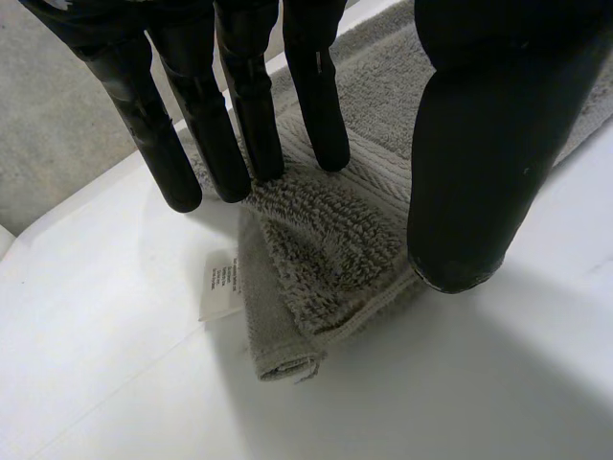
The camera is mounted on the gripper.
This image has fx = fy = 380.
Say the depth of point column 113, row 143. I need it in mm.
~602 millimetres
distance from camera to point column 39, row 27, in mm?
~516 millimetres
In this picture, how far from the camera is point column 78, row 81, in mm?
~554 millimetres
